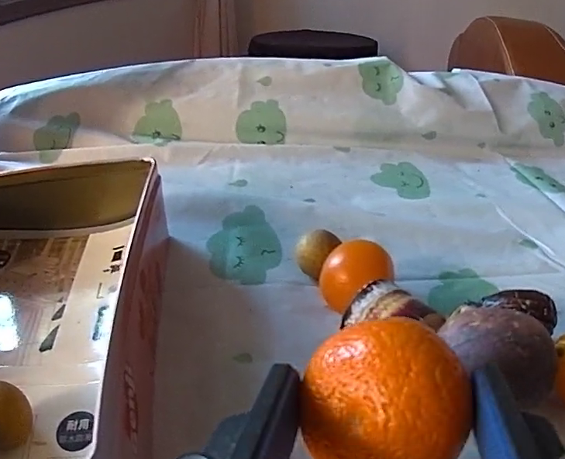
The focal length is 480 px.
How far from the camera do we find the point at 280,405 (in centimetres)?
10.0

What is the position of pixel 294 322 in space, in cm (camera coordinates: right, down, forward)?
(0.5, 4.3, 21.5)

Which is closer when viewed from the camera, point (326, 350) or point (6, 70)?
point (326, 350)

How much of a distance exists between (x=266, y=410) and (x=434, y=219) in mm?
232

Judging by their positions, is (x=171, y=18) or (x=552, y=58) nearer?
(x=552, y=58)

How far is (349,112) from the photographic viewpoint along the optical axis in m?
0.410

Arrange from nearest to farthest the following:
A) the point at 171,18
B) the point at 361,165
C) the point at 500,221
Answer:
the point at 500,221, the point at 361,165, the point at 171,18

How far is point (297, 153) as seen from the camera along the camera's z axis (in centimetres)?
38.3

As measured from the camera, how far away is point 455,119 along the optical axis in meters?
0.406

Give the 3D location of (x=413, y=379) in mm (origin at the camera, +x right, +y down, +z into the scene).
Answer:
(28, 34, 99)

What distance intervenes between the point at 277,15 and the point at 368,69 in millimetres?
2233

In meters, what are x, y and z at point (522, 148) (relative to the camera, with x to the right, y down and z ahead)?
(0.226, -0.081, 0.407)

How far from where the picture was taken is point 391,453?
9.5cm

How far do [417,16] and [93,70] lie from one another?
5.308 ft

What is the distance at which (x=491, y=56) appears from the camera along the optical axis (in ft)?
4.483

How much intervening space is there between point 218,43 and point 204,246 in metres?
2.196

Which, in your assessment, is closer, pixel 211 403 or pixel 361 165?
pixel 211 403

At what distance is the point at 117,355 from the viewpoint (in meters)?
0.142

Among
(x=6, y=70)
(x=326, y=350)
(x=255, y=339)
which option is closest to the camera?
(x=326, y=350)

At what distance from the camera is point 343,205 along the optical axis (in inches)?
12.46

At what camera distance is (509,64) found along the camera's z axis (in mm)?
1202

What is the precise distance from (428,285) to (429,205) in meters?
0.094

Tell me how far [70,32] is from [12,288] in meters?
1.503
